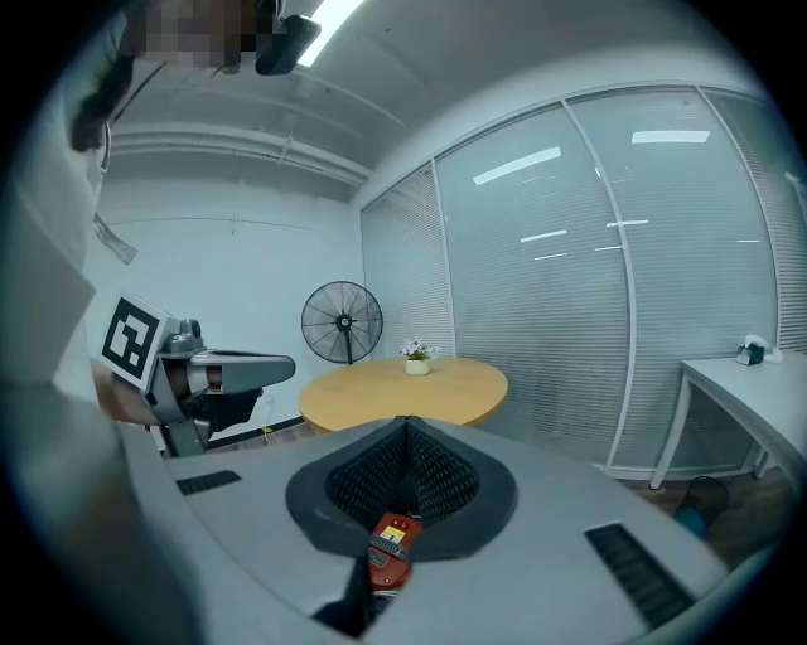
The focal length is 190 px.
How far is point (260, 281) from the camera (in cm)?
155.6
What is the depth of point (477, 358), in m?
1.26
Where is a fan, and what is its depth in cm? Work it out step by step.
Position in the image: (343, 321)
Endpoints: (307, 339), (377, 305)
Size in pixels = sqrt((377 - 307)^2 + (339 - 305)^2) = 78 px
True size: about 74.3 cm
Depth = focal length * true size / size in pixels = 190 * 74.3 / 78 = 181.0 cm
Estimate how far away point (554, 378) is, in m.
0.92
